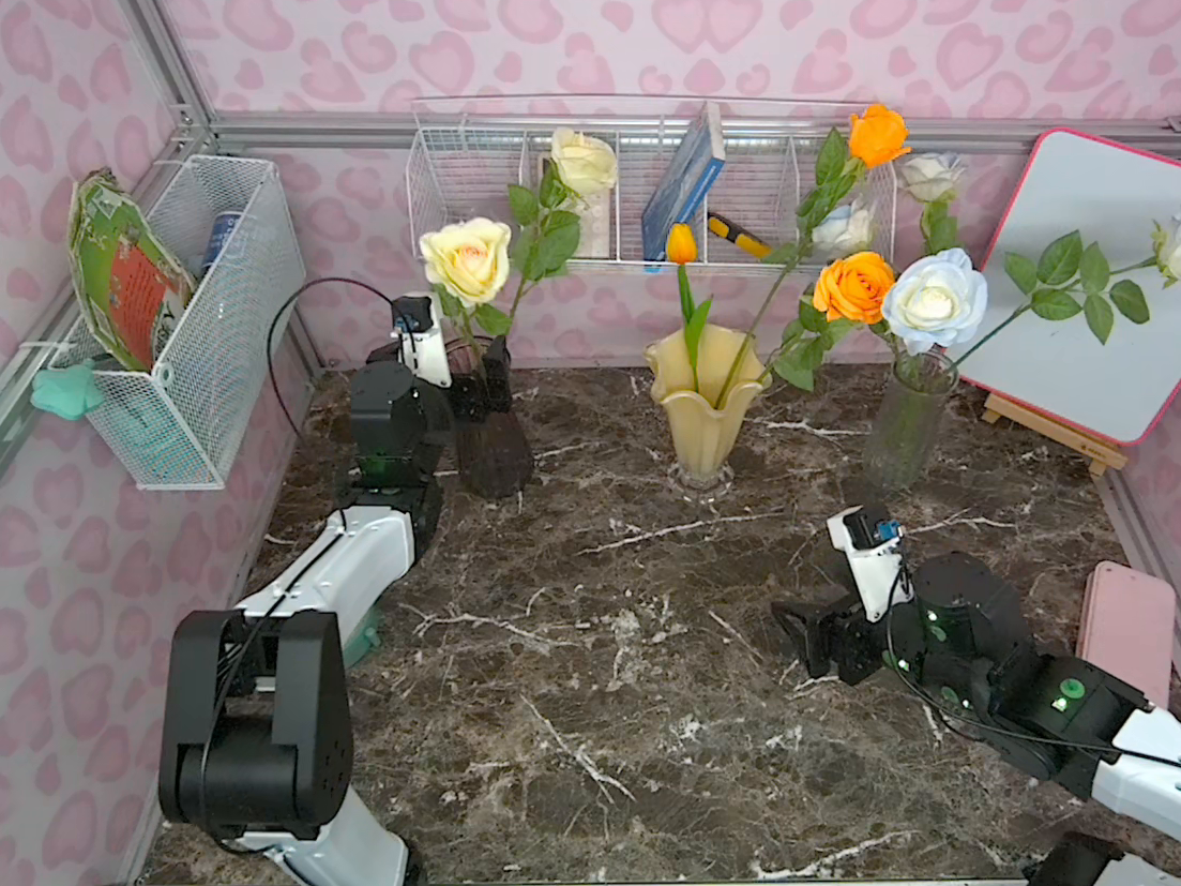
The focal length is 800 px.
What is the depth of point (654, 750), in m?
0.864
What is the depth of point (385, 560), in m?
0.630
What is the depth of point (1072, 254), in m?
0.846
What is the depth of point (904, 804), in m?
0.828
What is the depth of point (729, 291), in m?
1.180
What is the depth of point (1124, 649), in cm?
90.6
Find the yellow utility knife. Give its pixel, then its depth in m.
(725, 226), 0.998 m
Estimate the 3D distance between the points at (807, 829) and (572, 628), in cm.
33.7
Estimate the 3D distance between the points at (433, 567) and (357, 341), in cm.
42.5
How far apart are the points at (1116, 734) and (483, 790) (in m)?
0.602
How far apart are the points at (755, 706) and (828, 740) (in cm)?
8.5
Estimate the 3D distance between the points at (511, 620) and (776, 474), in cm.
40.5
